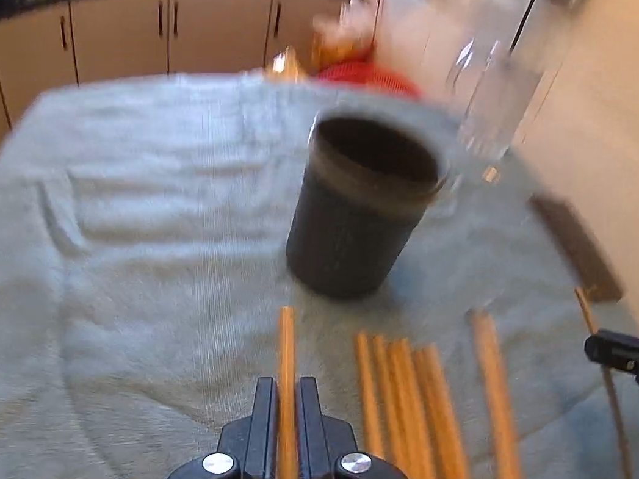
Looking at the picture, what's the actual width of the dark cylindrical utensil holder? Use cm. Digits only.

7.0

Distance of the chopstick near (484,332) from the lens? Use cm. Digits only.

25.3

How far back from the lens is the dark cylindrical utensil holder? Use cm. Digits only.

17.3

Find the real distance, not the image one, between the dark cylindrical utensil holder near (373,181) and the chopstick near (484,332). Use cm. Digits only.

15.8

